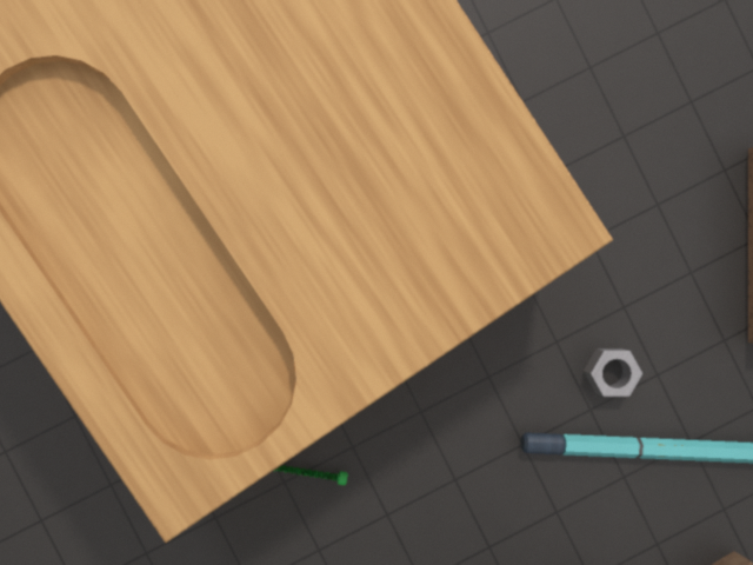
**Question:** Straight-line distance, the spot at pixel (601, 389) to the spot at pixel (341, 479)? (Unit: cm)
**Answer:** 9.7 centimeters

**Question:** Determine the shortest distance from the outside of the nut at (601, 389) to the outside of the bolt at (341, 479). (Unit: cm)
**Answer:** 9.3 centimeters

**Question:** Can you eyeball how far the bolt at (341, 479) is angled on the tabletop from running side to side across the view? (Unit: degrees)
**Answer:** 10°

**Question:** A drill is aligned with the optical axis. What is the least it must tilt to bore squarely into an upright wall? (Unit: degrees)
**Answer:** 83°

